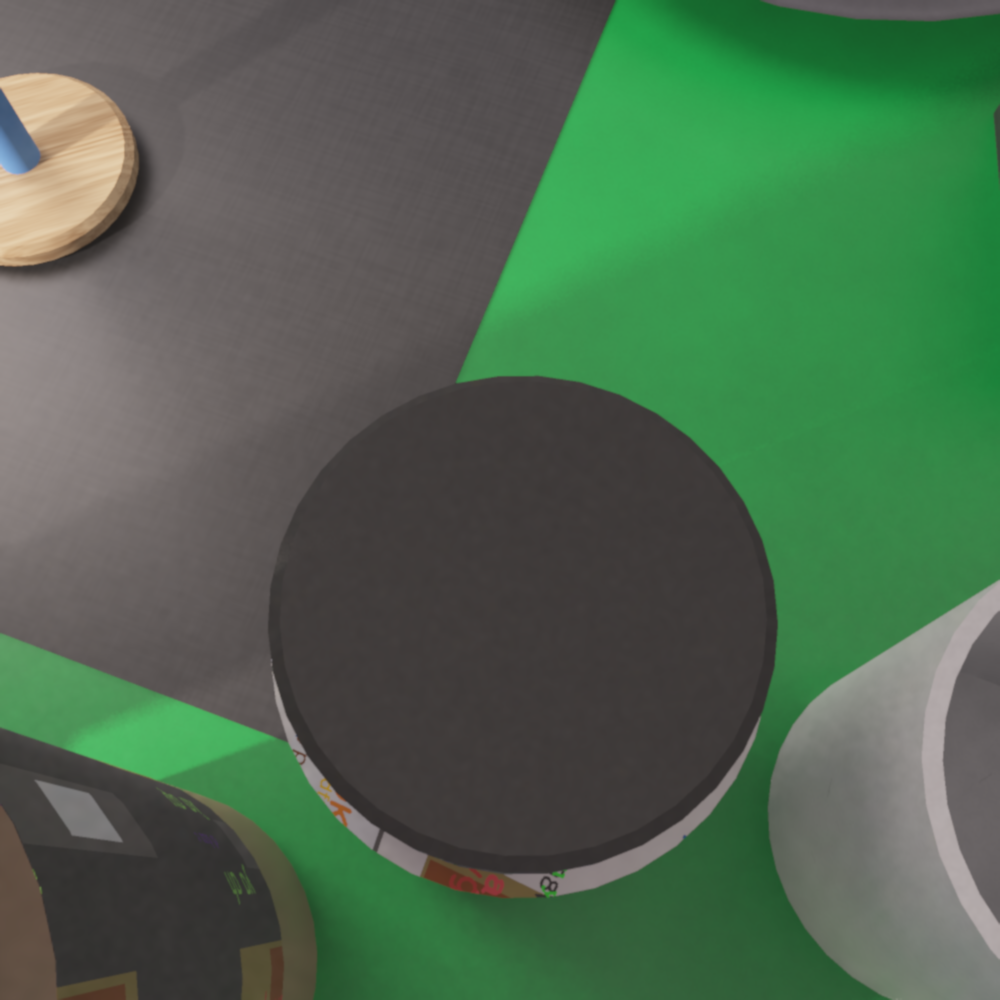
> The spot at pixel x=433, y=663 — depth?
Roughly 14.7 cm from the viewpoint.
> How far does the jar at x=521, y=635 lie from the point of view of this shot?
I'd estimate 14.8 cm.
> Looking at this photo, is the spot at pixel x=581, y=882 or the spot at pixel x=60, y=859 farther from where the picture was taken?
The spot at pixel x=581, y=882 is farther.
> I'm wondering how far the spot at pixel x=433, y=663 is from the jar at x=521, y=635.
About 1.2 cm apart.
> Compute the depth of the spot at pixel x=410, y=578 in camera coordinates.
Estimated at 15.1 cm.
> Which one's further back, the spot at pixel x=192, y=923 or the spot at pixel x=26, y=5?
The spot at pixel x=26, y=5 is further away.
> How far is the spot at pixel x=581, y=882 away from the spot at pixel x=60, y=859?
It's about 7.3 cm.
